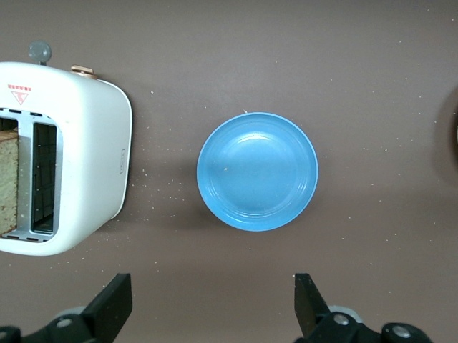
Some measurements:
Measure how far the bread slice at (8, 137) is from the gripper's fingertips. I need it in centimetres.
27.9 centimetres from the fingertips.
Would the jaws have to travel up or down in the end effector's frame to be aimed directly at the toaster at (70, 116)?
To aim directly at the toaster at (70, 116), the end effector must shift, in its own frame, up.
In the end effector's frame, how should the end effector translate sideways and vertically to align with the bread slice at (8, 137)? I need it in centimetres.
The gripper should go 22.7 centimetres to the left and 9.0 centimetres up.
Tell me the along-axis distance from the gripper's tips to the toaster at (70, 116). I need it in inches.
5.6 inches from the fingertips.
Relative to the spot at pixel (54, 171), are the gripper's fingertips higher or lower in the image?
The gripper's fingertips are lower in the image.
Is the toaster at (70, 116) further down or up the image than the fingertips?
In the image, the toaster at (70, 116) appears further up.
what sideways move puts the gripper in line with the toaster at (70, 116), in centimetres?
From here, 16.3 centimetres to the left.
